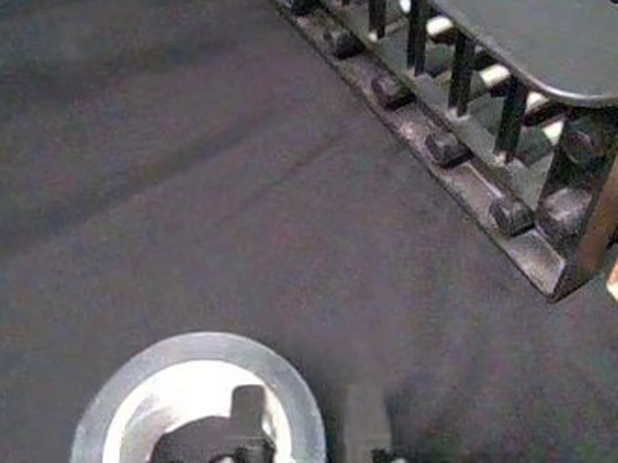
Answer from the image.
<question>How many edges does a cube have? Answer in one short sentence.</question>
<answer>A cube has 12 edges.</answer>
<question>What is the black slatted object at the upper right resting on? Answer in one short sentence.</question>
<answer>It is resting on a dark, cloth-like surface.</answer>
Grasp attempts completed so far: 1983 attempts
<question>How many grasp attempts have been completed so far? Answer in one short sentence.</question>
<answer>1983 grasp attempts have been completed so far.</answer>
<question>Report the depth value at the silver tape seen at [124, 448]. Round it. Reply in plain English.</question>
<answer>18cm or so.</answer>
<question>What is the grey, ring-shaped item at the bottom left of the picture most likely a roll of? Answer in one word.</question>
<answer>Tape</answer>
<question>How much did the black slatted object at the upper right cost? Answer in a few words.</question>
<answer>Can't tell from the photo.</answer>
